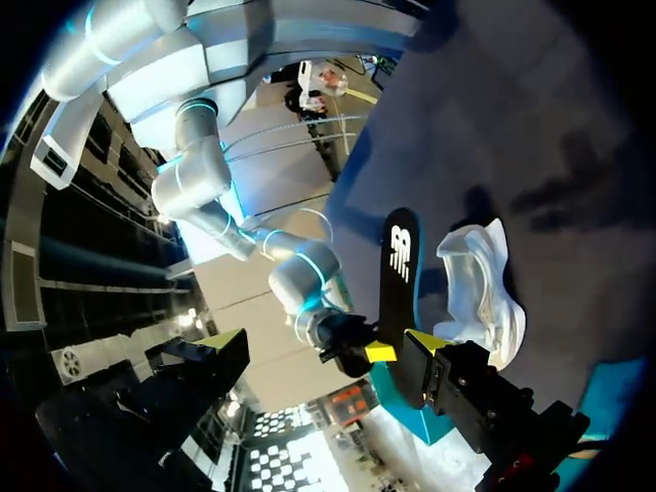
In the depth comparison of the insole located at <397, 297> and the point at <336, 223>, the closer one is the insole located at <397, 297>.
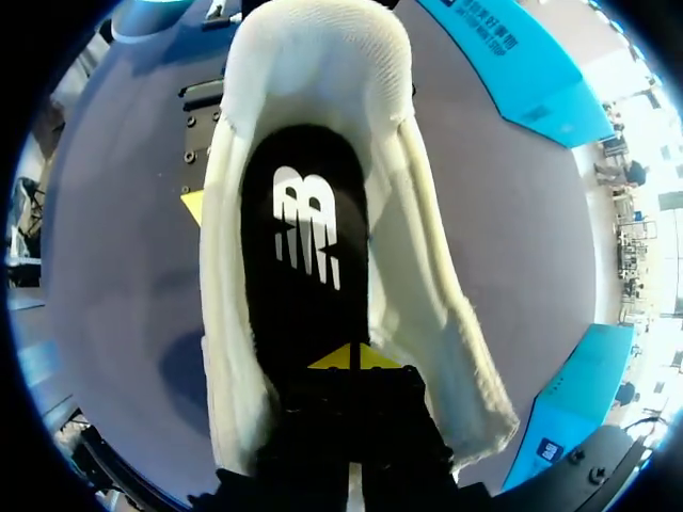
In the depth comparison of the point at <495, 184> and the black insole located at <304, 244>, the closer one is the black insole located at <304, 244>.
